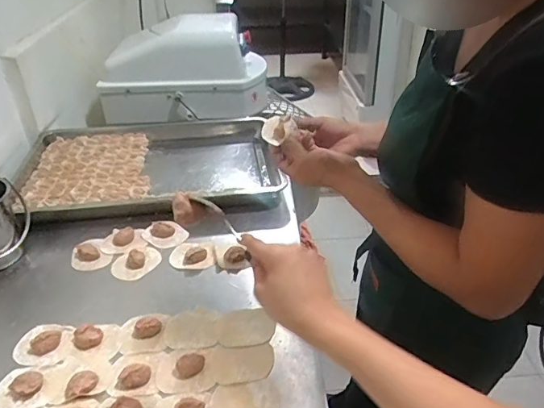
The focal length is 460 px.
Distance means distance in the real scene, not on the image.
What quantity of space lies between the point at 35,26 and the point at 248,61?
0.67 meters

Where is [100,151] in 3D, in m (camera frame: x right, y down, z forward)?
(-0.427, -0.132, 1.172)

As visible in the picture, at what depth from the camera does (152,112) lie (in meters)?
1.50

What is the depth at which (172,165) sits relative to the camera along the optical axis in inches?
47.82

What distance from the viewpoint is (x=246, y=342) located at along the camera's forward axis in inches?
27.57

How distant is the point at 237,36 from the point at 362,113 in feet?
4.63

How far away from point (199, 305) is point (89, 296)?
204 millimetres

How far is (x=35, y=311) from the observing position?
2.574 ft

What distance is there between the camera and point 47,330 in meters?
0.71

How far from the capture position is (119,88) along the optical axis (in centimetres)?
143.9

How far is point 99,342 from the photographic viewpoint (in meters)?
0.70

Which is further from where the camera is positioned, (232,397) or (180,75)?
(180,75)

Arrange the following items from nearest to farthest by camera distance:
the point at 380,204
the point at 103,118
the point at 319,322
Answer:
the point at 319,322 < the point at 380,204 < the point at 103,118

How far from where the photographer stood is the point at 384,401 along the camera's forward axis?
0.40 m

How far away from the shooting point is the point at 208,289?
2.586ft

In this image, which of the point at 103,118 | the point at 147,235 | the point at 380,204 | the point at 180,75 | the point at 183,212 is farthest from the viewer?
the point at 180,75

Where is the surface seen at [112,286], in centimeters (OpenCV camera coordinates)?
(-28.0, 14.5, 82.6)

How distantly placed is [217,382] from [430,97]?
467mm

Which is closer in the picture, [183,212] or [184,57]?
[183,212]

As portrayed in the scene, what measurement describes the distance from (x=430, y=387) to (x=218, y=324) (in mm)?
408

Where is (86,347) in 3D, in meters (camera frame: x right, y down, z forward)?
(-0.274, 0.211, 0.694)

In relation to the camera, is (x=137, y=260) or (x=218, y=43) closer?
(x=137, y=260)

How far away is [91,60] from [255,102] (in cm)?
56.0
